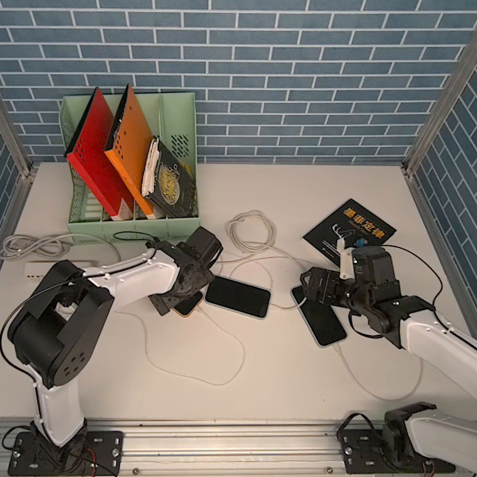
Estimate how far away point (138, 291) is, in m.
0.591
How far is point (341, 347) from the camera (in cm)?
88.2
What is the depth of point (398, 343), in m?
0.625
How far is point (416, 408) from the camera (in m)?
0.675
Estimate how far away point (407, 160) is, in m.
1.260
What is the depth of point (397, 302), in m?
0.657
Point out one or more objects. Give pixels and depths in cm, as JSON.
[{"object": "phone with mint case", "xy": [246, 297], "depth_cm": 95.1}, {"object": "orange folder", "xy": [130, 140], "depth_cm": 95.7}, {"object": "grey power strip cord", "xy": [15, 246], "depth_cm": 101.6}, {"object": "phone with blue case", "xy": [321, 320], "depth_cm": 91.6}, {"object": "black book in organizer", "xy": [168, 182], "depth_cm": 98.5}, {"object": "red folder", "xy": [86, 149], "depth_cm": 86.4}]
